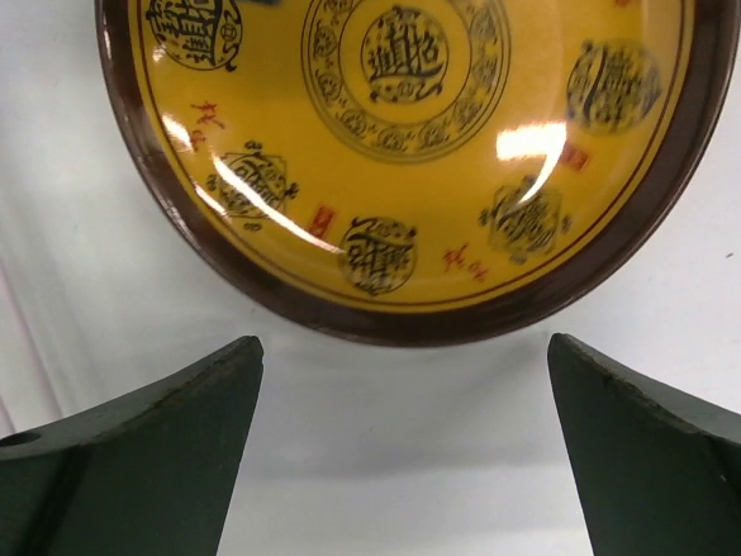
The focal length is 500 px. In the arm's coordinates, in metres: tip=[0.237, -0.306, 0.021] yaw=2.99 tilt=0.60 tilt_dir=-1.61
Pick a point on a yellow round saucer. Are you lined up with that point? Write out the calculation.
Yellow round saucer: at (419, 134)
Where the gripper would land if it went straight down: (404, 346)
Error right in the picture ≈ 0.005 m
Error up in the picture ≈ 0.061 m
Picture right, in the arm's axes = (cos(yaw), sin(yaw)) = (cos(2.99), sin(2.99)) = (-0.989, 0.151)
Picture up, in the arm's axes = (-sin(yaw), cos(yaw)) = (-0.151, -0.989)
Move = error right × picture right + error up × picture up = 0.005 × (-0.989, 0.151) + 0.061 × (-0.151, -0.989) = (-0.014, -0.060) m
Target = tip + move = (0.237, -0.306) + (-0.014, -0.060) = (0.223, -0.366) m
Distance to move = √((-0.014)² + (-0.060)²) = 0.062 m
Lined up (within 0.02 m)? 0.062 ≥ 0.02, so no
